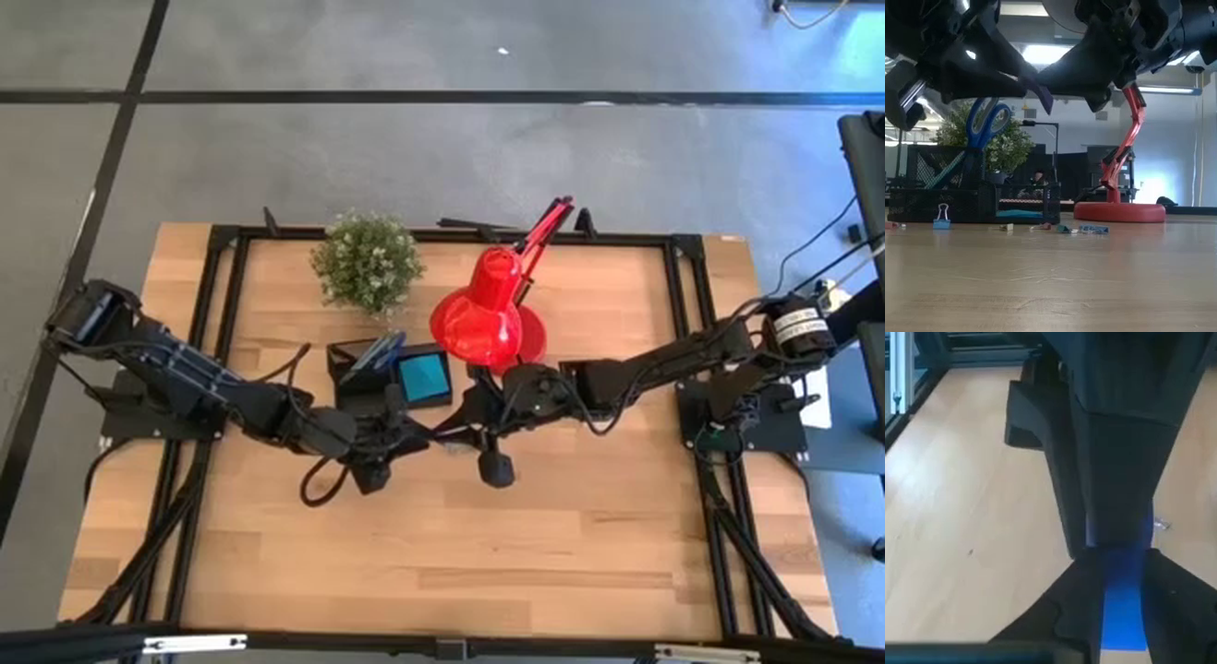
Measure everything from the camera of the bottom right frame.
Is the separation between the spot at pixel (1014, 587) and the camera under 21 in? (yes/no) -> yes
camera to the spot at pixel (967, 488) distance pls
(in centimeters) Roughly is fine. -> about 37 cm
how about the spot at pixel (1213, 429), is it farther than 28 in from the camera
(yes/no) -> no
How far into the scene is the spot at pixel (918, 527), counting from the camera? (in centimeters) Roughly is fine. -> about 34 cm
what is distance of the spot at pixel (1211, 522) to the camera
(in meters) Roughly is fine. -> about 0.29 m
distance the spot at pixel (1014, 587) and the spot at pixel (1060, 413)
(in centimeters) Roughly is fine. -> about 17 cm
